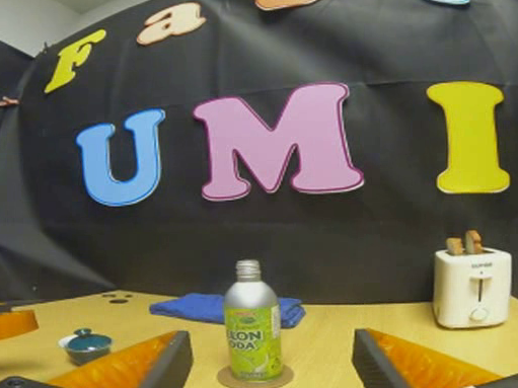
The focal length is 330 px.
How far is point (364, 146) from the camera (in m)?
0.683
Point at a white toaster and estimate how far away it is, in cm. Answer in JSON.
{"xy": [471, 277], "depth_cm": 48.1}
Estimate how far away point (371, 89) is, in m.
0.661
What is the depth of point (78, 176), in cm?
94.0
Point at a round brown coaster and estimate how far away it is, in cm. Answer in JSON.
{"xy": [228, 380], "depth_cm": 39.6}
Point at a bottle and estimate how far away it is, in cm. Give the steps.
Position in the image: (250, 307)
Endpoints: (225, 322), (279, 319)
Apparent size = √((279 − 225)² + (322 − 319)²) = 54 px
True size ≈ 6.4 cm
Distance from the camera = focal length × true size / apparent size = 330 × 6.4 / 54 = 39.1 cm
